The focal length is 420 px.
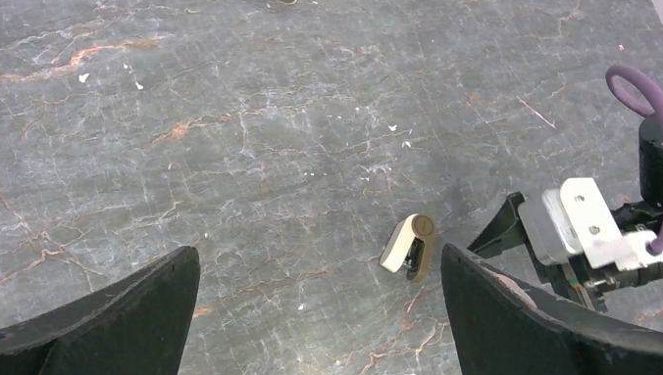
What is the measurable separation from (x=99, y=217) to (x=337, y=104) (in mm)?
262

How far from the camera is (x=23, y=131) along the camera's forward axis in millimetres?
350

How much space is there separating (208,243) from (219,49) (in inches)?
8.12

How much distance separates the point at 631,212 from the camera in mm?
309

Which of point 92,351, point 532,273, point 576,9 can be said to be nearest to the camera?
point 92,351

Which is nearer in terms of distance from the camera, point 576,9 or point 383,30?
point 383,30

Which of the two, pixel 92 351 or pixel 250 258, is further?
pixel 250 258

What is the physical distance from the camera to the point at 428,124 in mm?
505

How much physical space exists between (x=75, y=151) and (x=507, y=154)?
47.3cm

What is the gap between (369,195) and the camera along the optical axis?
0.44 metres

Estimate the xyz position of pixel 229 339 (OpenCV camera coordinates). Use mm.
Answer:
(-86, 127, 349)

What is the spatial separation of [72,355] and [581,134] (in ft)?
2.17

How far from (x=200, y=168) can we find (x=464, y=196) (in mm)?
290

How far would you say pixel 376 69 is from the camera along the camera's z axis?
0.51 m

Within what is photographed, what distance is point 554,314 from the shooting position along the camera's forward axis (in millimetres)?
85

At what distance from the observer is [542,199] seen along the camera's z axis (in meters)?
0.26

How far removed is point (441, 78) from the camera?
0.54m

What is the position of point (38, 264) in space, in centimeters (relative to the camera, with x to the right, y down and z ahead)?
(-22.8, 6.0, 32.0)

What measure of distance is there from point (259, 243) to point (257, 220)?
2.2 centimetres

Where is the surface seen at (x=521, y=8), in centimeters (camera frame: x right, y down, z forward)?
(28.6, -27.0, 64.9)

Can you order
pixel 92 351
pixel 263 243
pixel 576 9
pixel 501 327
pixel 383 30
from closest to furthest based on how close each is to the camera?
pixel 92 351 → pixel 501 327 → pixel 263 243 → pixel 383 30 → pixel 576 9

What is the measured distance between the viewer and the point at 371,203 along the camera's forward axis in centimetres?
44.2

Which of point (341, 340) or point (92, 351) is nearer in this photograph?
point (92, 351)
